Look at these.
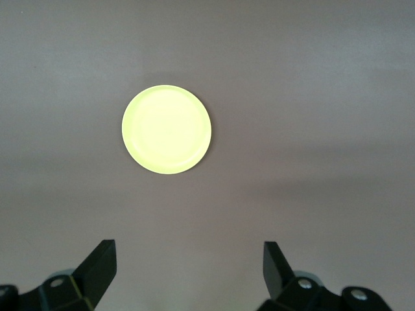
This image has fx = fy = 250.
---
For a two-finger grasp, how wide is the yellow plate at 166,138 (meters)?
~0.184 m.
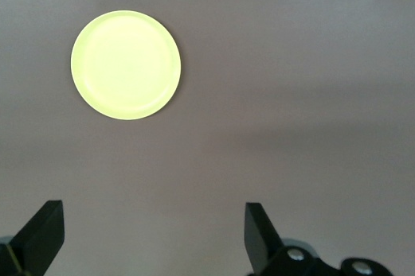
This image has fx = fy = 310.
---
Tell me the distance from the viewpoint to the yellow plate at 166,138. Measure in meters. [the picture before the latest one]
~0.531 m.
